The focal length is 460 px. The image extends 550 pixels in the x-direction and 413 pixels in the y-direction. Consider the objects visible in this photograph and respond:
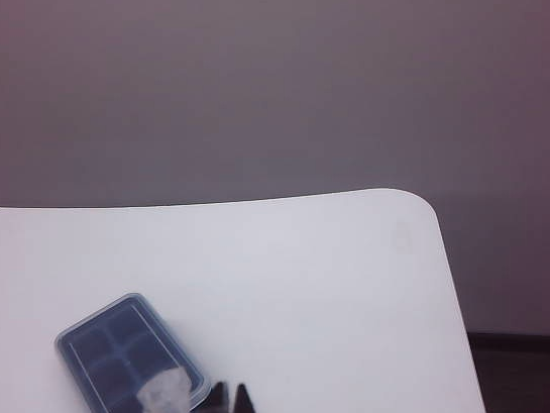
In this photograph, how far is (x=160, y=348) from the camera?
30.5cm

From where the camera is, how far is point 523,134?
743mm

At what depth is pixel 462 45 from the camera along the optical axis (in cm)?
67.8

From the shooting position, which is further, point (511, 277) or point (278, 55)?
point (511, 277)

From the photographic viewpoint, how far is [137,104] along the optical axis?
0.816 m

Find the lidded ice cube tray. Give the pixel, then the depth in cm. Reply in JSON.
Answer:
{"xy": [123, 367], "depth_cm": 29.8}

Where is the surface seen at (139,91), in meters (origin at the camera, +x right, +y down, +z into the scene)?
(-0.234, -0.199, 0.800)

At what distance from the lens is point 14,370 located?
0.346m

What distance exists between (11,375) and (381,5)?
62.8 centimetres

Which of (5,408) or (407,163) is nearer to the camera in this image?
(5,408)

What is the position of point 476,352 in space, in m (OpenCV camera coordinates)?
(0.504, 0.365, 1.148)

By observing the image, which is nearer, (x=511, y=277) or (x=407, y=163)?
(x=407, y=163)

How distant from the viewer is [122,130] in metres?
0.854

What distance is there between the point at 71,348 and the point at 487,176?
714mm

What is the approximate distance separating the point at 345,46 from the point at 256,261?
0.429m

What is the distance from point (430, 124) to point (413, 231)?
39.0 cm

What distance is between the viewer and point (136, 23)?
2.400 ft

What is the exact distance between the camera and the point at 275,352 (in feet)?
1.100
